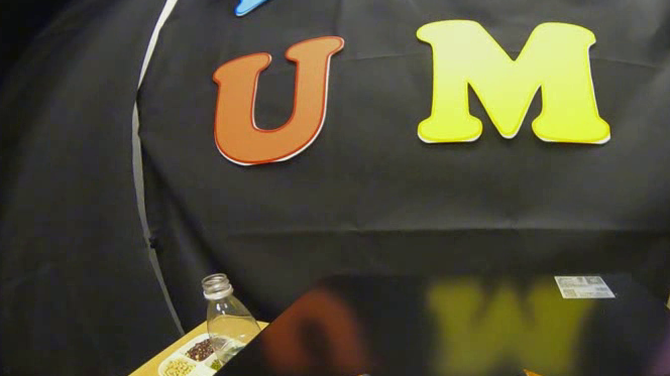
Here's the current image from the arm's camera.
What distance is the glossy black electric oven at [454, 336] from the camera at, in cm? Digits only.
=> 16.5
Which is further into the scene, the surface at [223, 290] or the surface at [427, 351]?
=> surface at [223, 290]
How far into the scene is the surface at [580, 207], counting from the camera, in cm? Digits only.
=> 40.0
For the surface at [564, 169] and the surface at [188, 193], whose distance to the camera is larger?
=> surface at [188, 193]
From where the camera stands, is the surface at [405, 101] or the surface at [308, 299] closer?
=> surface at [308, 299]
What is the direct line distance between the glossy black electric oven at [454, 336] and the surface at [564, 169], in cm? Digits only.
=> 40.7
